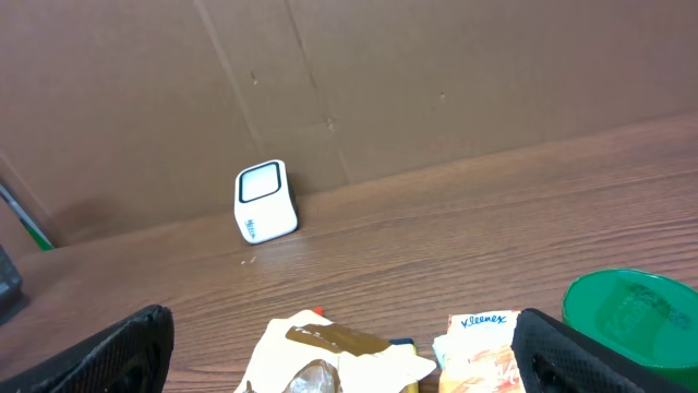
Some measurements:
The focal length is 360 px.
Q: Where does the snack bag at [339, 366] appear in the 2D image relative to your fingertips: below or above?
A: The snack bag at [339, 366] appears below the fingertips in the 2D image.
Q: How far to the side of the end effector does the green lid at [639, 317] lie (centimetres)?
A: Around 14.4 cm to the right.
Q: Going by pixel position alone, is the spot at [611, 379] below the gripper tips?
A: Yes.
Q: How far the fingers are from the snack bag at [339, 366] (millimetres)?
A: 176 mm in a straight line.
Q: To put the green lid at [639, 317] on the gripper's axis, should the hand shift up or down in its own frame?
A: Shift down.
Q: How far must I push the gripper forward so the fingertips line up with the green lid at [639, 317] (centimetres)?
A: The green lid at [639, 317]: 6.1 cm.
